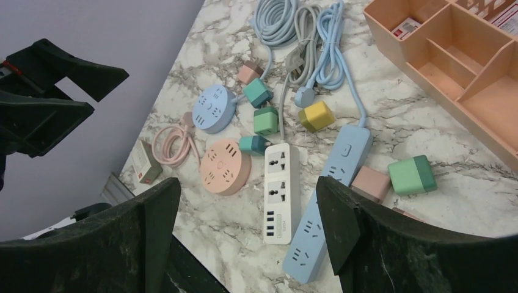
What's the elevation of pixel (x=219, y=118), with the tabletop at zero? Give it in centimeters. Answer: 3 centimeters
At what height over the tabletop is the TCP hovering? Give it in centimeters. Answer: 27 centimeters
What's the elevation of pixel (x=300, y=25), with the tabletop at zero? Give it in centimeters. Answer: 3 centimeters
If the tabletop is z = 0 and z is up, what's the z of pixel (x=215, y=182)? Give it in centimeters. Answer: 3 centimeters
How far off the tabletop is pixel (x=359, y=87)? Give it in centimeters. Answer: 0 centimeters
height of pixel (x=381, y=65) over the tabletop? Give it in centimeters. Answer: 0 centimeters
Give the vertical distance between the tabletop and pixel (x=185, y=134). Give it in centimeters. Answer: 2 centimeters
